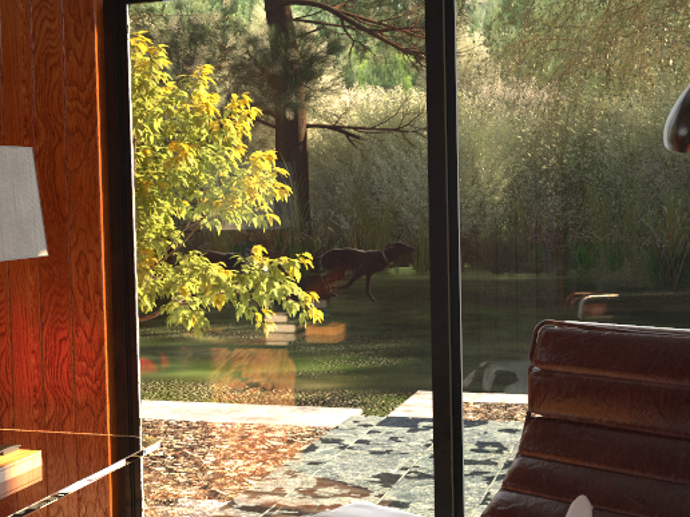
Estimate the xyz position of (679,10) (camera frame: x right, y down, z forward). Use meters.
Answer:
(0.93, -0.70, 3.44)

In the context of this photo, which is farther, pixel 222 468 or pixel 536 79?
pixel 222 468

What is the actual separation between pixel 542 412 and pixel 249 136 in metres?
1.29

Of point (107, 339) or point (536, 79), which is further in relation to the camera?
point (107, 339)

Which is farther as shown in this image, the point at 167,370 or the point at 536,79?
the point at 167,370

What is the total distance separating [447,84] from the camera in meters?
3.61

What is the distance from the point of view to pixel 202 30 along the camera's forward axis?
12.3 feet

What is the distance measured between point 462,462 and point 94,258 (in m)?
1.33

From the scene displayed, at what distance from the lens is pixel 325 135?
368 cm

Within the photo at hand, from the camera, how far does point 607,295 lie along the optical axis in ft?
11.6

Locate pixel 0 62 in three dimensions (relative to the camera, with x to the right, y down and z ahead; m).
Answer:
(-1.15, -0.66, 3.87)

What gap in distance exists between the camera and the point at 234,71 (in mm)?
3744

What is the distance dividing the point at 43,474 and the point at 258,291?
135 cm

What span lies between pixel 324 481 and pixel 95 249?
1.05 m

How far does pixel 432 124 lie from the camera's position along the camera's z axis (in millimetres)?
3588

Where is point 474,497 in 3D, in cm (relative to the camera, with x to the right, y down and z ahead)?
(39, 73, 367)

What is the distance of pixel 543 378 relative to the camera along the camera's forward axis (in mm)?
3097

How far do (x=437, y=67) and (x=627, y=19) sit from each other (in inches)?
21.4

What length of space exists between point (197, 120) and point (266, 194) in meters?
0.33

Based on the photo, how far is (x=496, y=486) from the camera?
365 cm

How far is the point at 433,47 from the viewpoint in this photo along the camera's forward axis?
3573 mm
